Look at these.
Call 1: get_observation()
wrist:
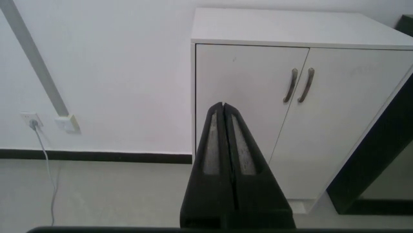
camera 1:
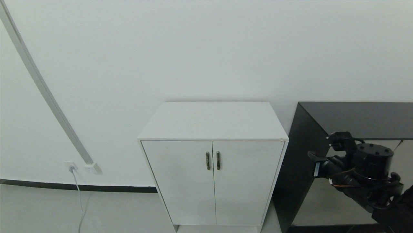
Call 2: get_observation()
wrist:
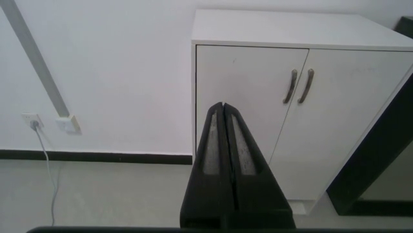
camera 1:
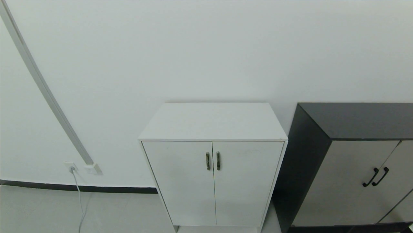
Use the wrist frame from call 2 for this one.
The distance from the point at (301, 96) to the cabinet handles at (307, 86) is 30 millimetres.
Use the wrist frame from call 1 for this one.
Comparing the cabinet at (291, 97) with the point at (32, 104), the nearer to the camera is the cabinet at (291, 97).
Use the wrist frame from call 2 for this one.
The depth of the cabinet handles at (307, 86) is 470 millimetres.
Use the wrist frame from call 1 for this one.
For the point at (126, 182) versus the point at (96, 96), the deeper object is the point at (126, 182).
